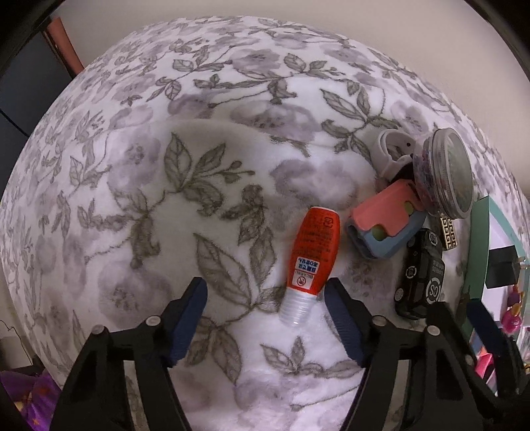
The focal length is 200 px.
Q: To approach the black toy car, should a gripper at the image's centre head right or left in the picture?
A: right
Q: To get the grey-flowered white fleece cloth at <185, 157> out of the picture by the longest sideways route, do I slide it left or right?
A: right
